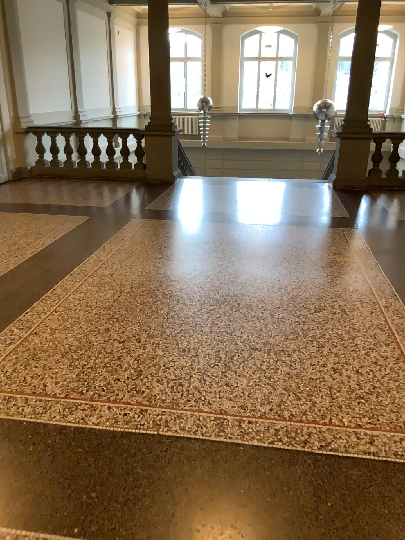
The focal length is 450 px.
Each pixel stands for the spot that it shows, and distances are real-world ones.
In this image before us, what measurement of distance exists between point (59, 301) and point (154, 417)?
155 centimetres

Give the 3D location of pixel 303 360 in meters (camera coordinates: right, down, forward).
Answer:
(0.60, 0.57, 2.65)

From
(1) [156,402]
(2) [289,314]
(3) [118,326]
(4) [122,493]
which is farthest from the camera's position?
(2) [289,314]

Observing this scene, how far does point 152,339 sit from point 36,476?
116 cm

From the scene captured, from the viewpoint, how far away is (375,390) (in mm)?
2375

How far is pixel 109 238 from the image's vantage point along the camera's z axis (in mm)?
4805

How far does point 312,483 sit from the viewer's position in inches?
71.6

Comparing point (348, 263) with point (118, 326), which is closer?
point (118, 326)

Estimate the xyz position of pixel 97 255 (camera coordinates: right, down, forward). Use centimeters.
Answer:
(-101, -9, 432)

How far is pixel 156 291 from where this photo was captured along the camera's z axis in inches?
141

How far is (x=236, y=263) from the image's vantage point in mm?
4184

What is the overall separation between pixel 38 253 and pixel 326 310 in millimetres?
2791

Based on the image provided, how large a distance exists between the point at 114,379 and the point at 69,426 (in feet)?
1.30

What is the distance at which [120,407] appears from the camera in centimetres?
224

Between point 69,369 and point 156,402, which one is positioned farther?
point 69,369

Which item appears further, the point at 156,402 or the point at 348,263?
the point at 348,263

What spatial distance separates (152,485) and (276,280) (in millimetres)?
2312

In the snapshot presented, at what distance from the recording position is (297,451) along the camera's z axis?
1.98 meters

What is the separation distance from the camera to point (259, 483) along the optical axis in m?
1.81

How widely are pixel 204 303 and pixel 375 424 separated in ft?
5.08

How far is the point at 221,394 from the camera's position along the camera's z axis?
2350 mm

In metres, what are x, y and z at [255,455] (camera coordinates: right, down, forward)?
(0.23, 0.83, 1.95)

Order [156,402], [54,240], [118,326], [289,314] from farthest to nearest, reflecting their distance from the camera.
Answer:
[54,240] → [289,314] → [118,326] → [156,402]
